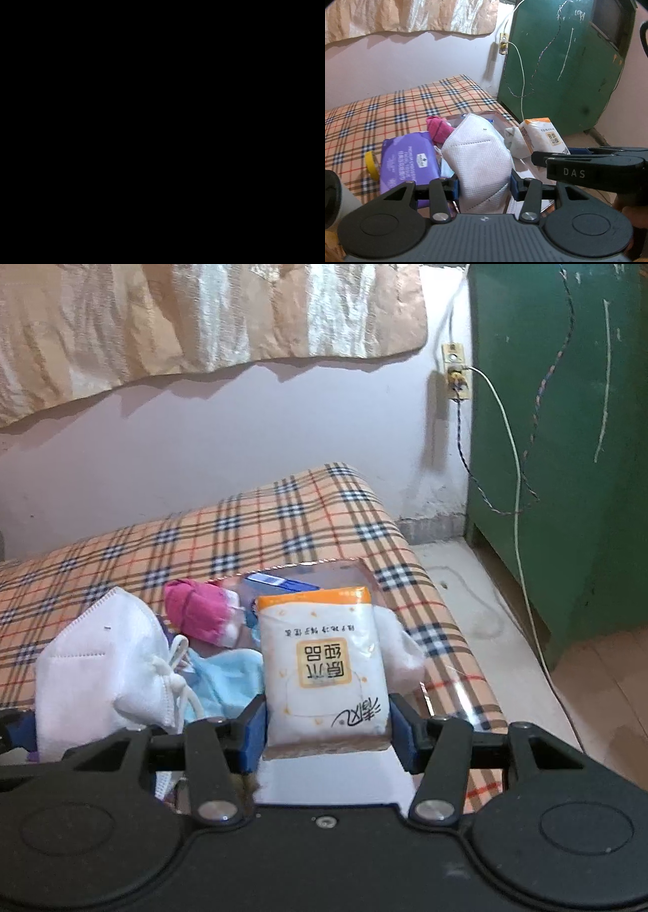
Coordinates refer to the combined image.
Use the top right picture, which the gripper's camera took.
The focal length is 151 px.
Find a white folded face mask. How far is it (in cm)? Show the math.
Location: (478, 153)
Edges: (454, 173), (511, 155)
Size in pixels = √((511 − 454)² + (173 − 155)²) = 60 px
Physical size ≈ 5.2 cm
Depth = focal length × physical size / size in pixels = 151 × 5.2 / 60 = 13.1 cm
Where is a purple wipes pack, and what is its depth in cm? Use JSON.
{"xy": [410, 159], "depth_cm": 20.9}
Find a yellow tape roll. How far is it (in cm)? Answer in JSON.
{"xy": [372, 165], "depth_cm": 20.5}
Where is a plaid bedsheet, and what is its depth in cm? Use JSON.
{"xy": [406, 105], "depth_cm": 42.7}
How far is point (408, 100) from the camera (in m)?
0.448
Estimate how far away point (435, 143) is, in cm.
31.4
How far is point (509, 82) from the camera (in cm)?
108.8
